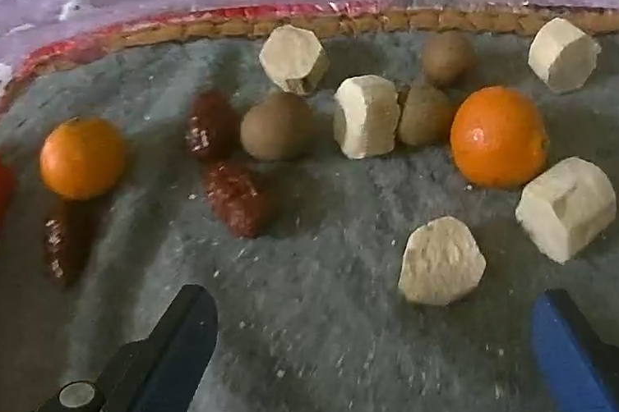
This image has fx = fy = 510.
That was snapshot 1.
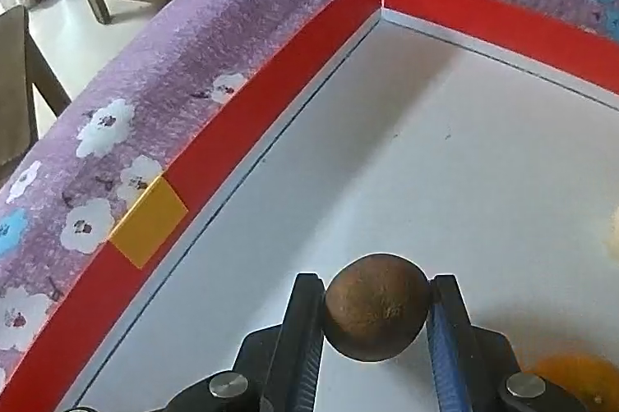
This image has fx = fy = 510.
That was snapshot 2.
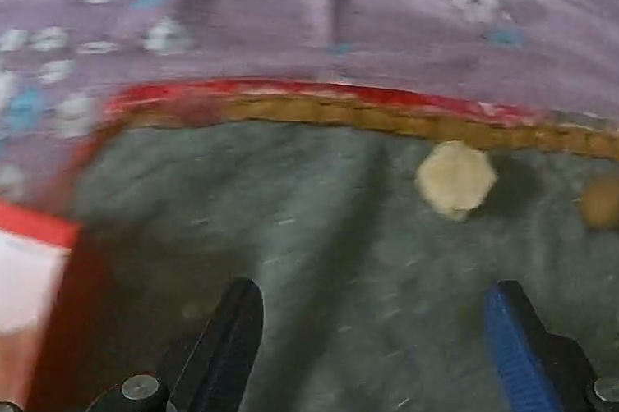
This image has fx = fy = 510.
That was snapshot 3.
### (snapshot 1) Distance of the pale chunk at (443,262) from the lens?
0.146 m

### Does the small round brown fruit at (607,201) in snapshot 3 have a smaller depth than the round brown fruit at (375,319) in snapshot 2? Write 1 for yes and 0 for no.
0

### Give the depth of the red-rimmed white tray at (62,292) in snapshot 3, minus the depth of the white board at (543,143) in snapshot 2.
-0.048 m

